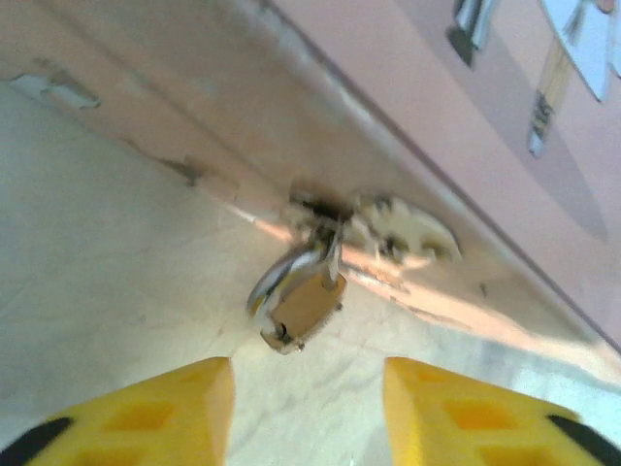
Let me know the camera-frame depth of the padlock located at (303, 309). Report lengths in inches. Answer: The padlock located at (303, 309) sits about 4.4 inches away.
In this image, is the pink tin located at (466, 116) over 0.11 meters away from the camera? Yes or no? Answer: no
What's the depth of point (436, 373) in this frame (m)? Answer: The camera is 0.080 meters from point (436, 373).
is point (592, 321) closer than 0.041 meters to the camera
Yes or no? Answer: no
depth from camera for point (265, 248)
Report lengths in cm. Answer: Point (265, 248) sits about 13.2 centimeters away.
